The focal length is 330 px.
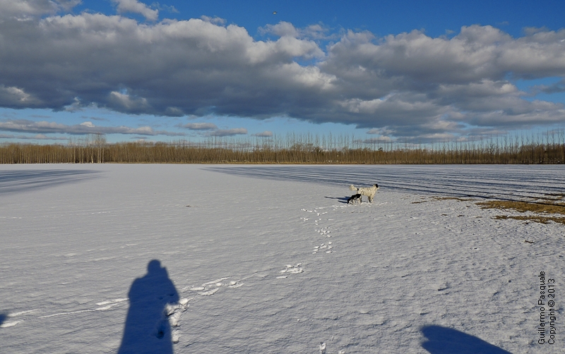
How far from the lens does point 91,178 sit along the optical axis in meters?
18.6

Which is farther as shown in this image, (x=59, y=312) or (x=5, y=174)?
(x=5, y=174)

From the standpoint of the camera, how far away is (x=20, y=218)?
6.77 metres

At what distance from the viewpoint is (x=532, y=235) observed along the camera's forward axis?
16.6 feet

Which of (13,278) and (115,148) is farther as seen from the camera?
(115,148)

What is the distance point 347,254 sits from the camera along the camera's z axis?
4.33m

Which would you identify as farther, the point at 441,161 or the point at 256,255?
the point at 441,161

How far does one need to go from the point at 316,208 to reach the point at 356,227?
220 centimetres

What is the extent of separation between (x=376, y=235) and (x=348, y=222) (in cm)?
115

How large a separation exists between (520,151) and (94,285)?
49324 millimetres

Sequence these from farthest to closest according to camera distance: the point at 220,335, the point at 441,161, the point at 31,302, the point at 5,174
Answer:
1. the point at 441,161
2. the point at 5,174
3. the point at 31,302
4. the point at 220,335

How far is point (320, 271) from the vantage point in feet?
12.1

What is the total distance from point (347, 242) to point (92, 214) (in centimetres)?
582

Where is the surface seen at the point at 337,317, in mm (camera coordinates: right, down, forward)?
(441, 1134, 2646)

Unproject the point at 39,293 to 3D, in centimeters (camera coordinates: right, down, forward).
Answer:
(-233, 112, 316)

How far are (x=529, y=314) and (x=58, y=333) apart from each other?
367cm

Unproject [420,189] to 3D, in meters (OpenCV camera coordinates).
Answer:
(5.07, 0.45, 12.07)

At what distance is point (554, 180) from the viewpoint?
46.8 feet

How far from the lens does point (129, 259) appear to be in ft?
13.8

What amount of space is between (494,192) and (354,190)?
5003mm

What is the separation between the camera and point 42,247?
15.5 feet

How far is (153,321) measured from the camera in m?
2.64

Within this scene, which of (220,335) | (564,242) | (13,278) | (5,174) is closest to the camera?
(220,335)
